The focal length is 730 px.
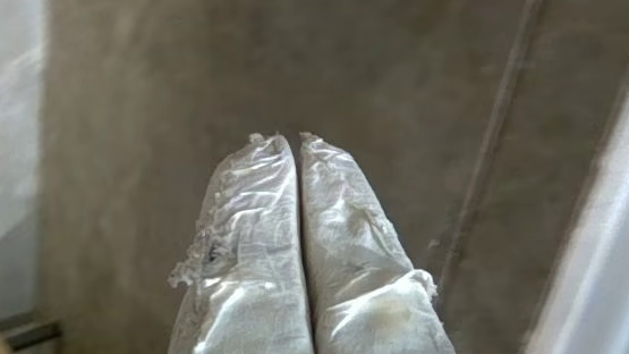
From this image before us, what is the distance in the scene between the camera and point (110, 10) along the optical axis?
0.675m

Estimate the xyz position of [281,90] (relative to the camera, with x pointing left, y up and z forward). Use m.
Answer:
(0.024, 0.061, 0.526)

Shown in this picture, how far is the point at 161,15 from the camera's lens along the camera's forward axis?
0.621 metres

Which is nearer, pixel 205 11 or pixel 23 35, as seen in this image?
pixel 205 11

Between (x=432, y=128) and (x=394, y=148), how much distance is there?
1.22 inches

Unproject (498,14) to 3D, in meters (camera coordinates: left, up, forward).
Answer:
(-0.095, 0.085, 0.402)

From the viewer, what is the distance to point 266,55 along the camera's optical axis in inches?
20.96

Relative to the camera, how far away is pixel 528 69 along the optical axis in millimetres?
395

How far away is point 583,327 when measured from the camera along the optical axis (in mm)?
446

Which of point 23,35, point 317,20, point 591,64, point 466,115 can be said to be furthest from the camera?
point 23,35

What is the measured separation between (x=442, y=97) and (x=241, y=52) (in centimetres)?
17.9

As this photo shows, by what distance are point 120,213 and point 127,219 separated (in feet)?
0.038

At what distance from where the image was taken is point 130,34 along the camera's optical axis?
657 millimetres

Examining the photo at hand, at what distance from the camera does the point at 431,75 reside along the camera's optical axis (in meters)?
0.436

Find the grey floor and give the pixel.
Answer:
(228, 136)

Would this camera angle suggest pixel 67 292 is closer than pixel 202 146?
No

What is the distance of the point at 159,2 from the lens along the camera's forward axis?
62.2cm

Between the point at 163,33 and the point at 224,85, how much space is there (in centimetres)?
9.2
